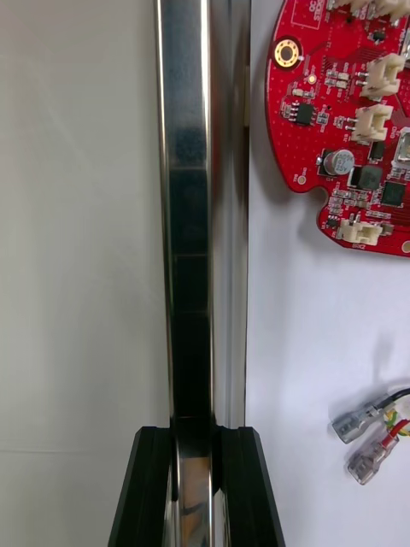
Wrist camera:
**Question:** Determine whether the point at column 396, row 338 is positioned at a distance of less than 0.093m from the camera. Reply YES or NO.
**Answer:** NO

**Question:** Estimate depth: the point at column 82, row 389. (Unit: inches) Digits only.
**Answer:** 5.5

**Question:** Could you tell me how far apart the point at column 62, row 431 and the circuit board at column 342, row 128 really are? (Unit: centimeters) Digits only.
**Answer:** 16.0

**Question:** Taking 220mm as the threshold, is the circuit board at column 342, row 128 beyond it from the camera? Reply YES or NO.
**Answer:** NO

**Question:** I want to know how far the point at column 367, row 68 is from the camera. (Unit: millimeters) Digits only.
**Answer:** 98

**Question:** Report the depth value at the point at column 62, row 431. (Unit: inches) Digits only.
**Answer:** 5.8

